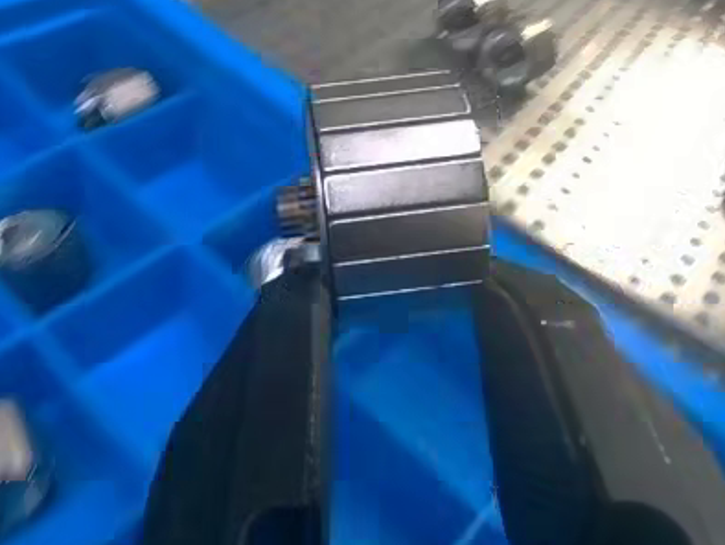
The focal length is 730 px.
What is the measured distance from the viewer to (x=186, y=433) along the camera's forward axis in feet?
0.23

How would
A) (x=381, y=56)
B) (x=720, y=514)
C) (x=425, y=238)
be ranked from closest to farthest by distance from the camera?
(x=720, y=514) < (x=425, y=238) < (x=381, y=56)

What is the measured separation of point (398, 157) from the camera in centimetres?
9.7

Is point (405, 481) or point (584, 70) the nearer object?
point (405, 481)

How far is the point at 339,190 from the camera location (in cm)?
9.5

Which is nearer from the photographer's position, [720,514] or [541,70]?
[720,514]

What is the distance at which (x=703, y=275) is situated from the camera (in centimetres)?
30.7

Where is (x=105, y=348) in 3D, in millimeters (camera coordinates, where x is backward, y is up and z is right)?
(-202, -22, -72)

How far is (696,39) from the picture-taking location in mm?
454

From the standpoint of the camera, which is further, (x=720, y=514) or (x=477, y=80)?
(x=477, y=80)

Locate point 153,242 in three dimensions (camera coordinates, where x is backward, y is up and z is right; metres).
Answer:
(-0.221, 0.010, -0.065)

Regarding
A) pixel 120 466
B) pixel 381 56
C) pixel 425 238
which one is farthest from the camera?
pixel 381 56

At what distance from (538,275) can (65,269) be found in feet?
0.54

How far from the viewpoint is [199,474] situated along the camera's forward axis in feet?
0.21

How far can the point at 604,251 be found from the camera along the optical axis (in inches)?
12.03

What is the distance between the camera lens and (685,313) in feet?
0.95

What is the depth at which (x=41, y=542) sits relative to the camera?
17.4 centimetres

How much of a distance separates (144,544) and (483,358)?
49mm

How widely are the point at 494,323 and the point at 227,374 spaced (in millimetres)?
34

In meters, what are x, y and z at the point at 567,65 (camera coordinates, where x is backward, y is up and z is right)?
(-0.401, 0.115, 0.114)

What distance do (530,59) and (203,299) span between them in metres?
0.24

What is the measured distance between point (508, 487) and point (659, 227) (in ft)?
0.89

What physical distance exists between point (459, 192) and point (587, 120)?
297 millimetres
